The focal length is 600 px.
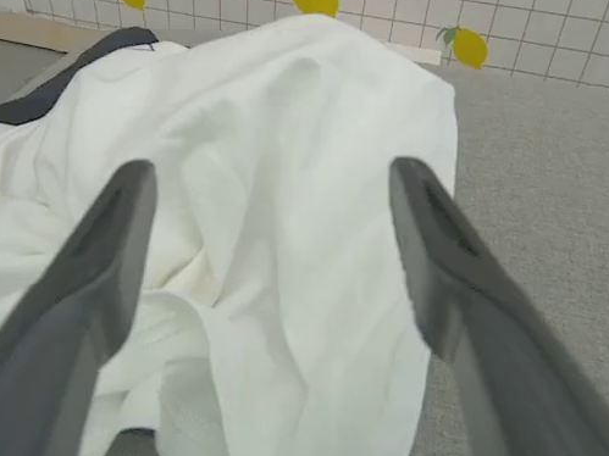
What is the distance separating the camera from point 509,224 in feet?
1.052

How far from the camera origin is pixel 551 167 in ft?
1.191

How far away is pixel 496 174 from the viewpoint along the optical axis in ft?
1.157

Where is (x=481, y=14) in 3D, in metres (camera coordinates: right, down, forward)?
(0.271, -0.328, 0.909)

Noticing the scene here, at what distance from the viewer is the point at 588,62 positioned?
3.025 feet

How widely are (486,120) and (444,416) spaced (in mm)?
227

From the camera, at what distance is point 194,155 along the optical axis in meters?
0.224

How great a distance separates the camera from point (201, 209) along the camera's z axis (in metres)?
0.221

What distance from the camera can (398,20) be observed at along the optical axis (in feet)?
3.105

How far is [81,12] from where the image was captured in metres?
1.077

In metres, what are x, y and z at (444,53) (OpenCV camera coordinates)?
(0.226, -0.284, 0.963)

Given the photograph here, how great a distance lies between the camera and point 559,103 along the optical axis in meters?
0.432

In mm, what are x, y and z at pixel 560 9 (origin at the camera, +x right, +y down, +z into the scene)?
(376, -322, 878)
